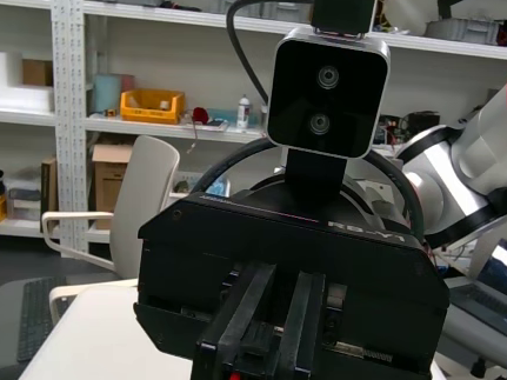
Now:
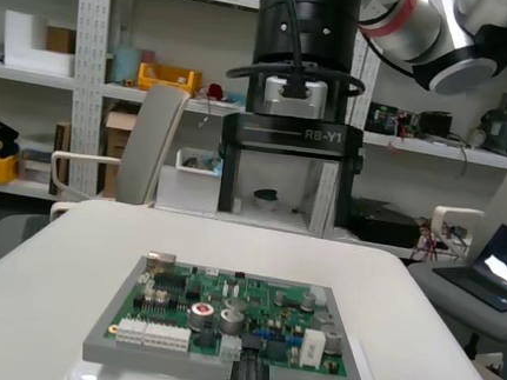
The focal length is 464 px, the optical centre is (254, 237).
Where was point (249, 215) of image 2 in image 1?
hidden
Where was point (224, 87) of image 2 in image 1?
[208, 106]
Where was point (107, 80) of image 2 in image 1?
[89, 112]
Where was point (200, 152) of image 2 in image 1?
[190, 174]
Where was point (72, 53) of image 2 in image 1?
[50, 87]
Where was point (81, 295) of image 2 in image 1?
out of view
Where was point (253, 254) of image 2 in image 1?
hidden
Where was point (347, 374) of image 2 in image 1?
out of view
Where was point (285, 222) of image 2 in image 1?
hidden
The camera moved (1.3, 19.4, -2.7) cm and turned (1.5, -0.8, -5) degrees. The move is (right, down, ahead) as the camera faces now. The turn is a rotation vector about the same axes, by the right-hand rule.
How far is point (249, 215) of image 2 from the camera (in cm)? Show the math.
In image 1: hidden, so can't triangulate
Depth: about 299.5 cm
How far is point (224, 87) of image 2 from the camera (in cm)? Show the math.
In image 1: (208, 106)
Lens distortion: small
Without the rotation = (208, 106) rotated by (-1.5, 0.8, 5) degrees = (226, 116)
Shift in y = 116 - 87 = 29 px
Pixels from centre = 116 - 237 = -121 px
Depth = (focal length * move down - pixels from centre * move ahead) / shift = (464 * 19.4 - (-121) * (-2.7)) / 29 = (9001.6 - 326.7) / 29 = 8674.9 / 29 = 299.1 cm
